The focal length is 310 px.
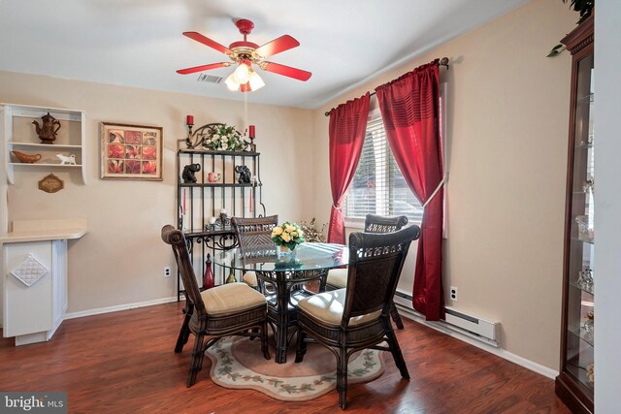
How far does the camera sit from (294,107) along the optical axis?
15.4 feet

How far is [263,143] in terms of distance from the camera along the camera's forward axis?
449 centimetres

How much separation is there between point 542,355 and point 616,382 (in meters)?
1.43

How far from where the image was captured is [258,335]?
7.98ft

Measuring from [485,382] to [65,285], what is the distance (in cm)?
400

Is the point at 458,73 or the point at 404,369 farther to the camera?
the point at 458,73

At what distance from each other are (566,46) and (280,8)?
71.2 inches

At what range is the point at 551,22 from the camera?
6.83 feet

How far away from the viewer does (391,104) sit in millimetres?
3186

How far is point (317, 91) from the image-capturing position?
4.05 metres

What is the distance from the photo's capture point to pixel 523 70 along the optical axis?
2.24m

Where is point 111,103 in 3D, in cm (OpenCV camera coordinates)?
(-230, -120, 361)

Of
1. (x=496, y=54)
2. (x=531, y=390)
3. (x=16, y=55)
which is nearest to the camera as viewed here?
(x=531, y=390)

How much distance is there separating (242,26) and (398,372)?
2.81 m

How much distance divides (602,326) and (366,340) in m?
1.24

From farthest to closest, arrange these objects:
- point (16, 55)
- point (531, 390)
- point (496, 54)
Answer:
point (16, 55) → point (496, 54) → point (531, 390)

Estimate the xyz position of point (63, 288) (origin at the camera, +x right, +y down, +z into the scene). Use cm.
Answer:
(-255, 84, 324)

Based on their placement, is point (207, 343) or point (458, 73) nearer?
point (207, 343)

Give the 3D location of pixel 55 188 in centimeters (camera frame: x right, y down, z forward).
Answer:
(-274, -20, 337)

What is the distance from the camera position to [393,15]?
2326 mm

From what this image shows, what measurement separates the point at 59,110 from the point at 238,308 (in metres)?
2.87

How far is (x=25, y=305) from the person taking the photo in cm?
272
